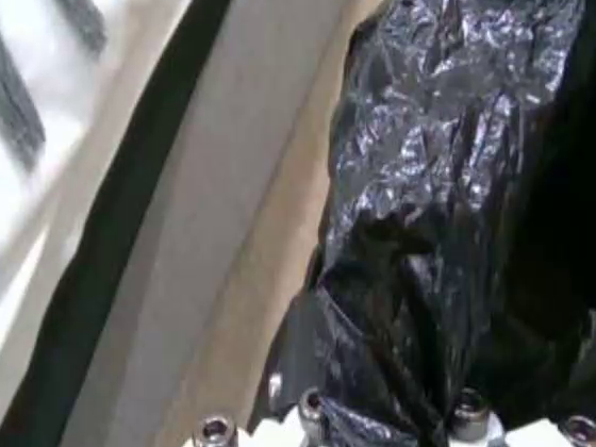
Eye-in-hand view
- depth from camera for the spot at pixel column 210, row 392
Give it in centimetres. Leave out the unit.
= 58.9
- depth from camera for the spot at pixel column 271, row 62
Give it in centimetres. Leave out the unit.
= 67.1
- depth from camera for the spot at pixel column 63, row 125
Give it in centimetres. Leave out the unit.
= 32.1
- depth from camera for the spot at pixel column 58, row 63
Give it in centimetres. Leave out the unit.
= 31.3
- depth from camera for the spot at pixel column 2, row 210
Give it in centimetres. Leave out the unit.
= 28.3
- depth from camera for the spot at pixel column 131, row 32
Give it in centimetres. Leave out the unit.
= 36.4
